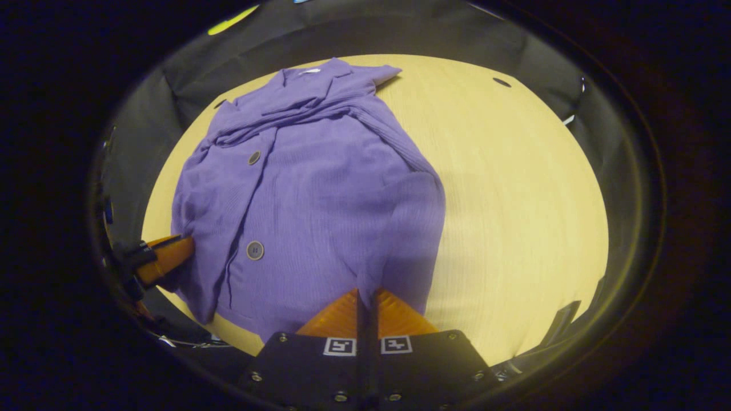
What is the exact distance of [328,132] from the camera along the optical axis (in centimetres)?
20.4

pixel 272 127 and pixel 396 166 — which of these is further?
pixel 272 127

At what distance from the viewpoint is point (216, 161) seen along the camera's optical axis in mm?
201

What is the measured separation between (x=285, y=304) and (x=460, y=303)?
15.2 centimetres

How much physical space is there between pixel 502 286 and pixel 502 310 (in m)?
0.029

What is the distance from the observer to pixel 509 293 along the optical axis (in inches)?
4.56

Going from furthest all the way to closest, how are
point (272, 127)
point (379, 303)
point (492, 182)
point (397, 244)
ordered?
point (272, 127), point (492, 182), point (397, 244), point (379, 303)

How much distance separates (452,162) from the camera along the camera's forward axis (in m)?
0.176

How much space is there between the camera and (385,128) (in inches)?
7.30

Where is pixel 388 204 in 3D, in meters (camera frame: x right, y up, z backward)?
(0.018, 0.005, -0.153)

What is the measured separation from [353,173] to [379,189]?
34 mm

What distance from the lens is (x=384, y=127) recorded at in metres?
0.186

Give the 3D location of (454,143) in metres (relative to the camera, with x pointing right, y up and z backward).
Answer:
(0.104, 0.089, -0.187)

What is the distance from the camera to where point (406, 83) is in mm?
255

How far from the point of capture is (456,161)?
17.7cm

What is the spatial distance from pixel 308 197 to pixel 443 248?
13.3 cm

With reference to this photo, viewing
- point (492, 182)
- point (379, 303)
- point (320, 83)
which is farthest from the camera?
point (320, 83)

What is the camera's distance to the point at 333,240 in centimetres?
15.2

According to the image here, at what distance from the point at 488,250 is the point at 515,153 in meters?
0.159

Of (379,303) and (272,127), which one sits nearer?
(379,303)

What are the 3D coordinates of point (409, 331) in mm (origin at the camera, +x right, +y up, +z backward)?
(24, -77, -79)

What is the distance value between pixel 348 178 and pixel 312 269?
99 millimetres
